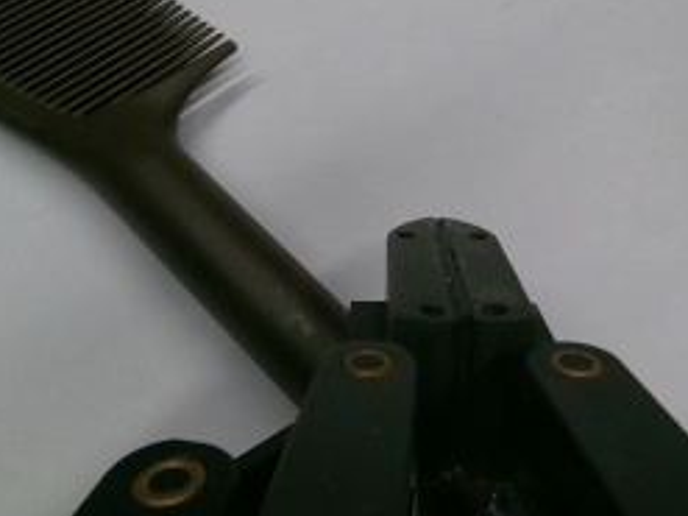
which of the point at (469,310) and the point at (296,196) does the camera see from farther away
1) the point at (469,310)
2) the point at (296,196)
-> 2
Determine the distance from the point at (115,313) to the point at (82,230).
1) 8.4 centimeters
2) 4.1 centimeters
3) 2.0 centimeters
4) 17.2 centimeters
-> 3
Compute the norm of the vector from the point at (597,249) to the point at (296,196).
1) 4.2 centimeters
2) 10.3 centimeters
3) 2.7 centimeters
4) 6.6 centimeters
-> 4
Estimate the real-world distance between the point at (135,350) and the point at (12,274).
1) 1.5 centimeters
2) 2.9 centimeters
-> 2
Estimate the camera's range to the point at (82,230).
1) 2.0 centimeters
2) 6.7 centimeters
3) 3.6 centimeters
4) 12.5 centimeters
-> 4
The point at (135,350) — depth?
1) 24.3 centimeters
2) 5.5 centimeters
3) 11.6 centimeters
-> 3
